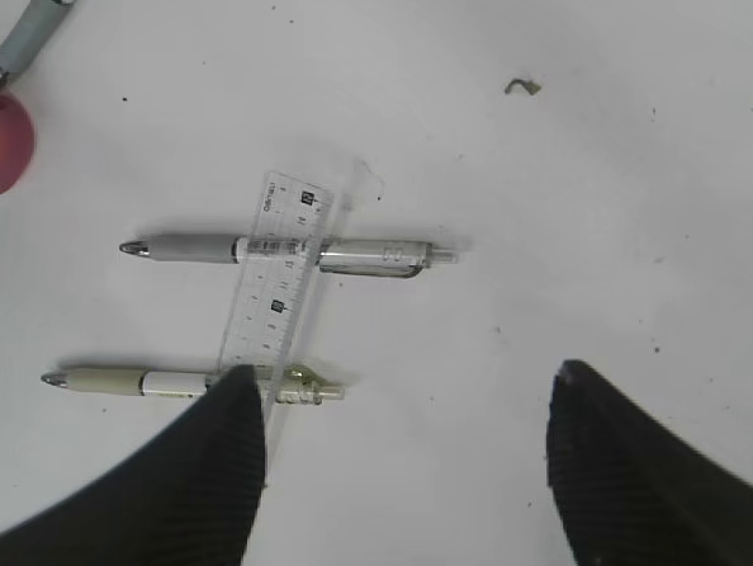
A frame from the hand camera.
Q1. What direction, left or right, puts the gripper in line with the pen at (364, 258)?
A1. left

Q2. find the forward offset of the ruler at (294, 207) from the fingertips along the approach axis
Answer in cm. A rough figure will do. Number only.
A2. 15

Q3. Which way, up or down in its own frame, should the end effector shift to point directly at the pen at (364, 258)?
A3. down

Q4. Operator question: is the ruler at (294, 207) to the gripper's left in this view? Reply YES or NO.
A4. YES

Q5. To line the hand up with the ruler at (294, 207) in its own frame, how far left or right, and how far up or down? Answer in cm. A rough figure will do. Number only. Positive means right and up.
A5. (-4, -2)

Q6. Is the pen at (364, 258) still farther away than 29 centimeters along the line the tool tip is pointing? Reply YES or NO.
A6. NO

